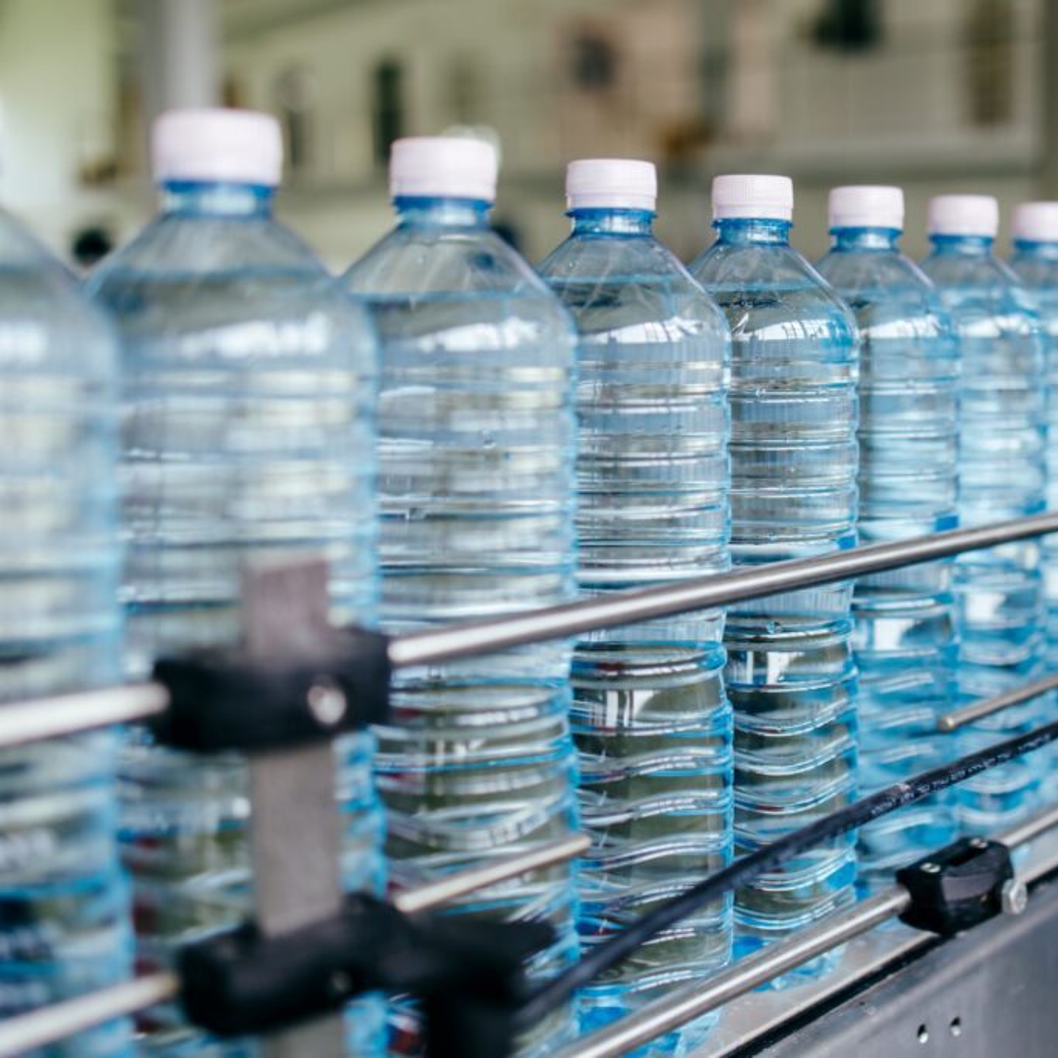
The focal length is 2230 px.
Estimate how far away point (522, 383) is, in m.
0.722
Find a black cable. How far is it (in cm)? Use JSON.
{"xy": [852, 821], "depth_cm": 71.1}
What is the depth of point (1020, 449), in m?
1.004
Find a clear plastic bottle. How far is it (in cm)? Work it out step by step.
Pixel: (646, 546)
Endpoints: (634, 166), (665, 1041)
Size in pixels = sqrt((665 - 634)^2 + (1041 - 166)^2) = 876 px
Real size: about 29.8 cm
Distance = focal length * real size / size in pixels = 2230 * 29.8 / 876 = 75.9 cm
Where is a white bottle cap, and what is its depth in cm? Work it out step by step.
Pixel: (216, 146)
Endpoints: (151, 143), (282, 151)
Size in pixels = sqrt((282 - 151)^2 + (151 - 143)^2) = 131 px
Real size: about 3.5 cm
Distance = focal length * real size / size in pixels = 2230 * 3.5 / 131 = 59.6 cm
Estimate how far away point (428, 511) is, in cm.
71.1
